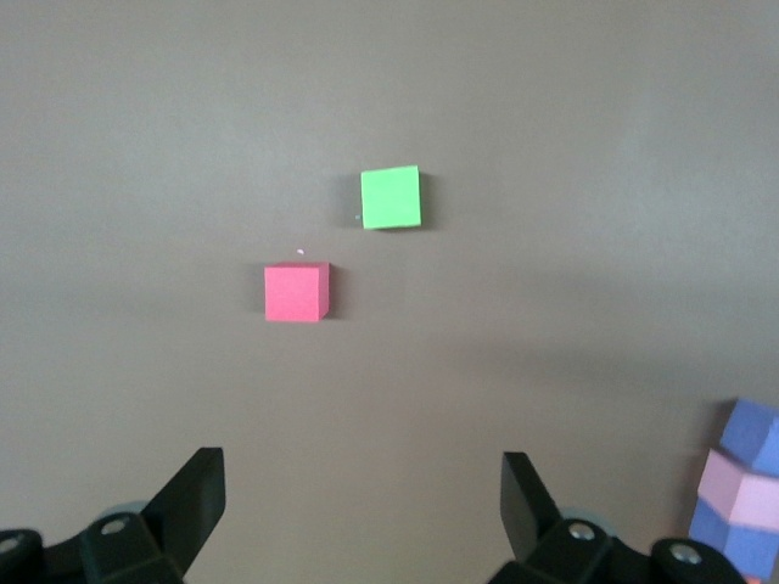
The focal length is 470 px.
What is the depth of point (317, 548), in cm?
63.0
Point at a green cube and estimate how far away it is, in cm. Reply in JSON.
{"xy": [392, 197], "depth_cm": 50.2}
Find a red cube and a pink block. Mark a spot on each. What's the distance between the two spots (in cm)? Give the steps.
Red cube: pixel (296, 293), depth ≈ 52.8 cm
Pink block: pixel (734, 484), depth ≈ 53.0 cm
Offset in the image plane ≈ 54.0 cm
Depth offset = 53.0 − 52.8 = 0.2 cm
Distance = √(offset in the image plane² + depth offset²) = √(54.0² + 0.2²) = 54.0 cm
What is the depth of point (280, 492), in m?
0.62
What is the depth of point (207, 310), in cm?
58.7
